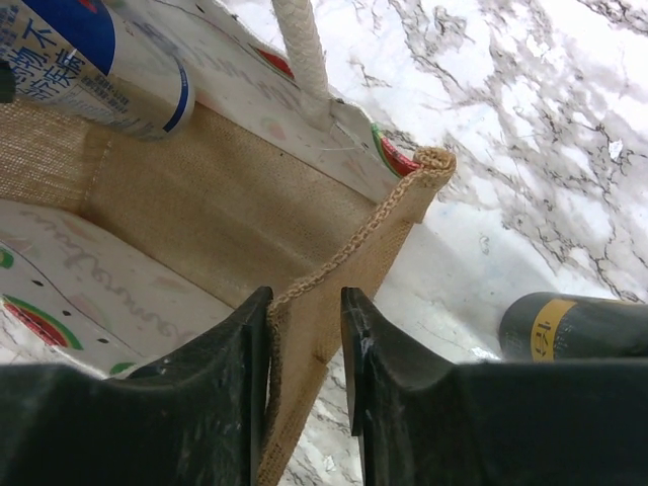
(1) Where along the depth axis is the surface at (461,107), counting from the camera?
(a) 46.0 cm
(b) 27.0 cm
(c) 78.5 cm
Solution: (b) 27.0 cm
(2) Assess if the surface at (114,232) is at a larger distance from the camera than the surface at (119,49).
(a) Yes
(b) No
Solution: (a) Yes
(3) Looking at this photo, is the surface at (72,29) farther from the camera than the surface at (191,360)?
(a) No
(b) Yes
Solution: (b) Yes
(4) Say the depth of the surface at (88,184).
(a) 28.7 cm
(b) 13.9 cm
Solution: (a) 28.7 cm
